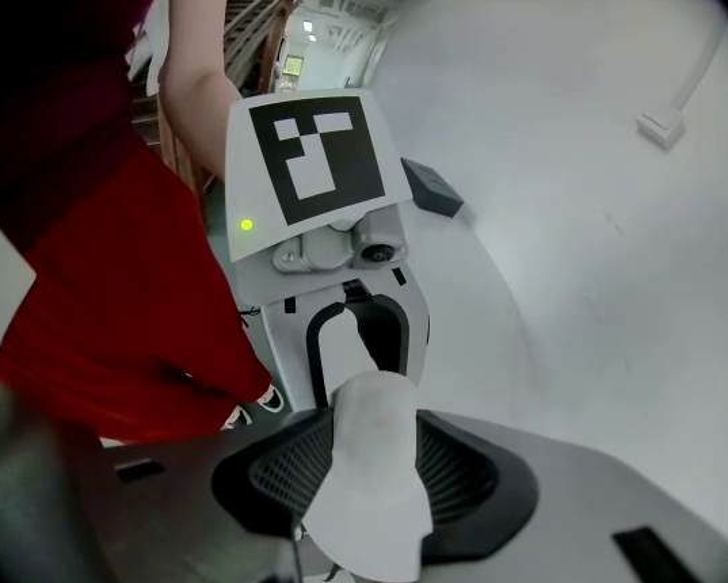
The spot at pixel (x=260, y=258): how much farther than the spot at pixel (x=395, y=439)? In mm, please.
38
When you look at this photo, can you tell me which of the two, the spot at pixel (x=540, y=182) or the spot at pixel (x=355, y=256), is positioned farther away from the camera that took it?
spot at pixel (x=540, y=182)
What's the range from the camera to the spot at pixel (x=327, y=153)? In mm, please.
95
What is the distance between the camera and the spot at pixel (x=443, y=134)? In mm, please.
806
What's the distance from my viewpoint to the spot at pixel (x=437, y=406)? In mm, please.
258
